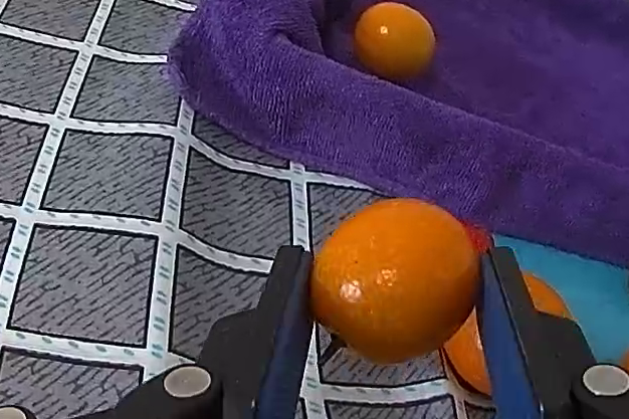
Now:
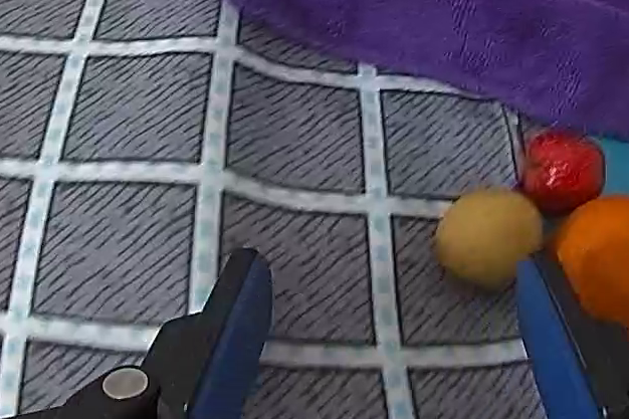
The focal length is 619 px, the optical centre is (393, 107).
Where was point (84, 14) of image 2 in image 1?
[64, 95]
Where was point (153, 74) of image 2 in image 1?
[122, 149]
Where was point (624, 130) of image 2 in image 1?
[515, 228]
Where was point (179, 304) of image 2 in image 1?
[137, 329]
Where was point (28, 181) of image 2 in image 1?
[11, 221]
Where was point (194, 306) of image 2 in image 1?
[152, 330]
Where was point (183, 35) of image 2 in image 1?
[148, 121]
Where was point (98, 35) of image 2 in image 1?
[76, 113]
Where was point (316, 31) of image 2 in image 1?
[257, 131]
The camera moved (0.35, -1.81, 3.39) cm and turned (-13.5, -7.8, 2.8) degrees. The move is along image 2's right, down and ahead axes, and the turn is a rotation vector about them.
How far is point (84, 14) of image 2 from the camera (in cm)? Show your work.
Match in image 1: (64, 95)
Lens distortion: too large to triangulate
Depth by eye ≈ 16.2 cm
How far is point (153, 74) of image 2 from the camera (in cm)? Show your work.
Match in image 1: (122, 149)
Lens distortion: too large to triangulate
Depth by eye ≈ 15.4 cm
